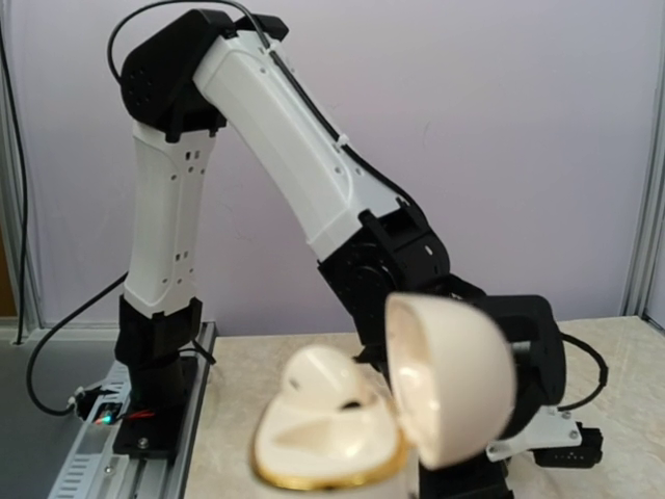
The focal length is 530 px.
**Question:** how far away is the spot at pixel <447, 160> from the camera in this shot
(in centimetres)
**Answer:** 77.5 centimetres

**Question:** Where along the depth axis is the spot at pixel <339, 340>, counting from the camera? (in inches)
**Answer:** 30.6 inches

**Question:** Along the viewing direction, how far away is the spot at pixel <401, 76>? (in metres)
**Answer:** 0.730 metres

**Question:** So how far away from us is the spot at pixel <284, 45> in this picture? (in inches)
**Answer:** 27.6 inches

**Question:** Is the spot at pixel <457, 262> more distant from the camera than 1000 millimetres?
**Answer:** no

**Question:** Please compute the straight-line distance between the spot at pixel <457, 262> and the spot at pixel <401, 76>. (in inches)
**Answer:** 11.9 inches

